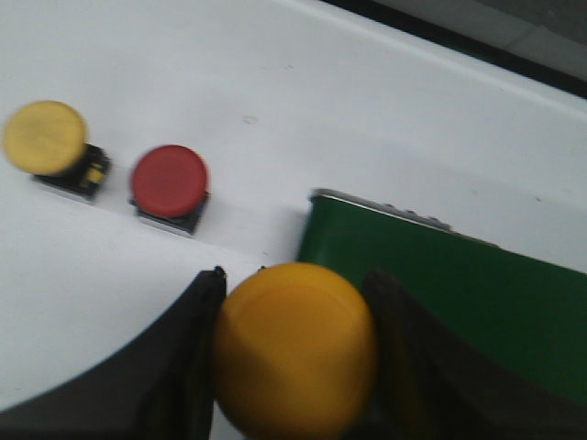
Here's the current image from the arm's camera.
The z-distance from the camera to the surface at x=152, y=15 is 327 mm.
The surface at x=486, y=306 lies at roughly 250 mm from the camera.
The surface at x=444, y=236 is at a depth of 254 mm.
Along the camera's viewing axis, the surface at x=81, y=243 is 279 mm out.
